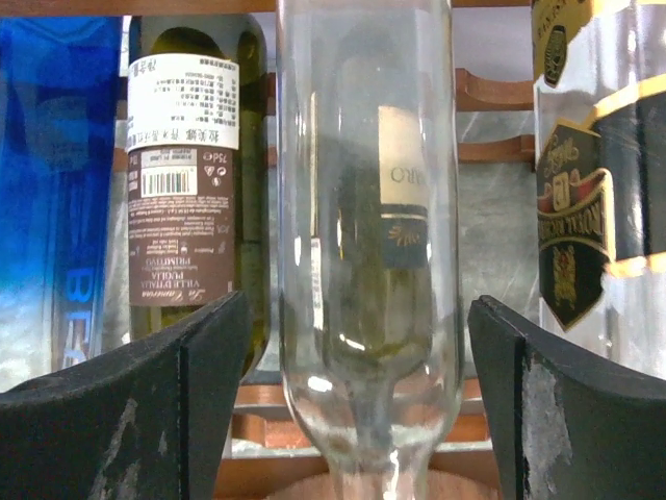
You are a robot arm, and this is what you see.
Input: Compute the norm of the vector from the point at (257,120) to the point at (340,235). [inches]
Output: 6 in.
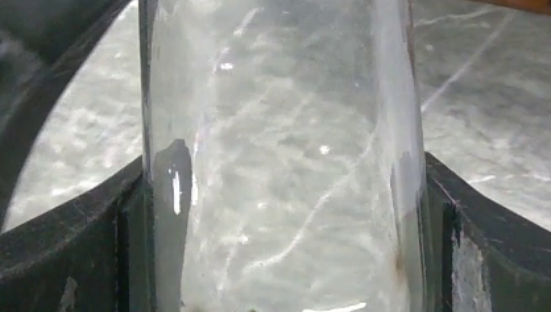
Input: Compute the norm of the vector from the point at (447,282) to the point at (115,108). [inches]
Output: 18 in.
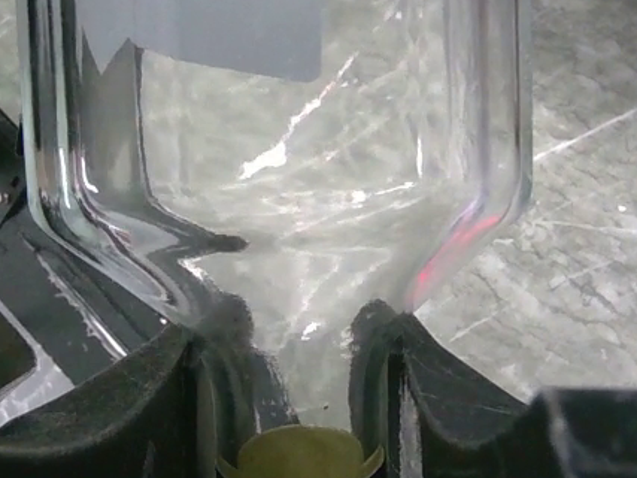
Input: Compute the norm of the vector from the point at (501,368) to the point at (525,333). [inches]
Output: 1 in.
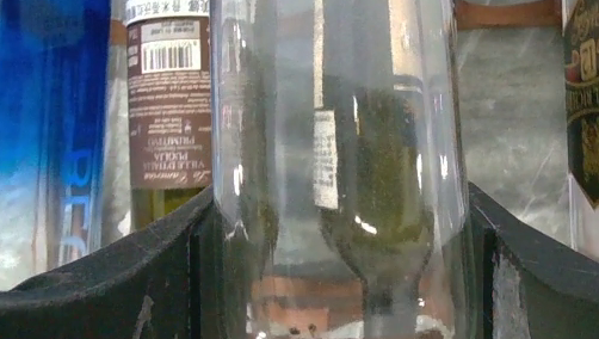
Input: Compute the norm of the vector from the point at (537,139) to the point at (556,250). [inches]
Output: 14 in.
